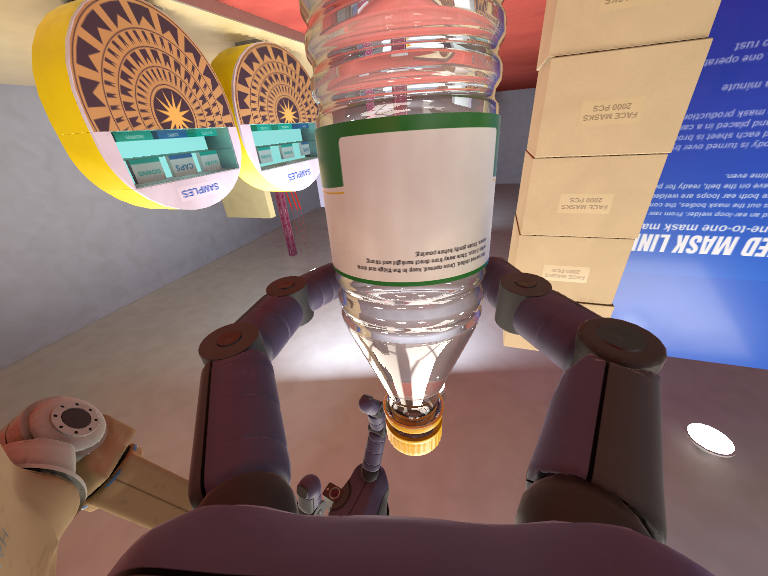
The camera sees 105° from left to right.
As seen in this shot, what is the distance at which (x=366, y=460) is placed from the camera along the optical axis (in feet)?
1.025

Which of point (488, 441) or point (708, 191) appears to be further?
point (488, 441)

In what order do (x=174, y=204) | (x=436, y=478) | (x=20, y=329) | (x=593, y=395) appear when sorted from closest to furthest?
(x=593, y=395)
(x=174, y=204)
(x=436, y=478)
(x=20, y=329)

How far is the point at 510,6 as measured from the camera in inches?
137.39

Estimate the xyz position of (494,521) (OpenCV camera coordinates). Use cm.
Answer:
(105.3, 222.4, 280.6)

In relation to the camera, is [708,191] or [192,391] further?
[192,391]

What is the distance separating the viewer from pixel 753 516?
2.708m

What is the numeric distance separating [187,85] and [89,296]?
615.3 centimetres

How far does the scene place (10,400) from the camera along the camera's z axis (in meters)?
4.602

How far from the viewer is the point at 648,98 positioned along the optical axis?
139.3cm

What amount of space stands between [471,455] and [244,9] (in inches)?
211.22

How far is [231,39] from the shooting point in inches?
140.46

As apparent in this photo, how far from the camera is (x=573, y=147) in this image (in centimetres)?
156.9

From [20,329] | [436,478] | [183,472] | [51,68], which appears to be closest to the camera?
[51,68]

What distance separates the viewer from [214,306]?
22.157 feet

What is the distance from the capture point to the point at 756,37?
1.554m

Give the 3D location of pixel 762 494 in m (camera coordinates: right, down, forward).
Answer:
(3.666, 2.000, 2.853)

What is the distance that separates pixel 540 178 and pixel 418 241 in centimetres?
192.8

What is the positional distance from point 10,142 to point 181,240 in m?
3.430

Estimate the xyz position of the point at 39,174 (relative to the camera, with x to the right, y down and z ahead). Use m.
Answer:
(-6.448, -2.124, 5.513)

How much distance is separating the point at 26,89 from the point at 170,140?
5110 mm

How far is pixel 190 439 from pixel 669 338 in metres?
5.255

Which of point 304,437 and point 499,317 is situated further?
point 304,437
